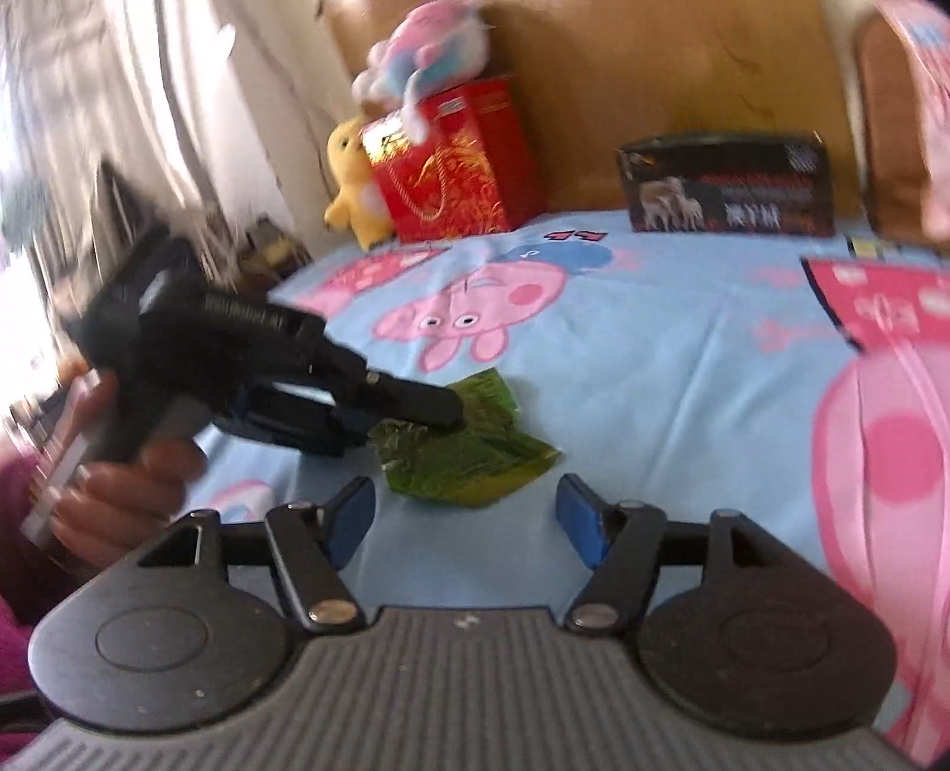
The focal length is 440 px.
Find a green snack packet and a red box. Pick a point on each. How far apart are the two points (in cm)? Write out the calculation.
Green snack packet: pixel (480, 464), depth: about 18.1 cm
Red box: pixel (469, 180), depth: about 50.9 cm
Difference in the image plane: about 28.6 cm
Depth difference = 50.9 - 18.1 = 32.8 cm
Straight-line distance = sqrt(difference in the image plane^2 + depth difference^2) = sqrt(28.6^2 + 32.8^2) = 43.5 cm
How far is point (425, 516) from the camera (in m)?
0.175
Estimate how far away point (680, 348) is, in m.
0.210
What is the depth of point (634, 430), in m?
0.176
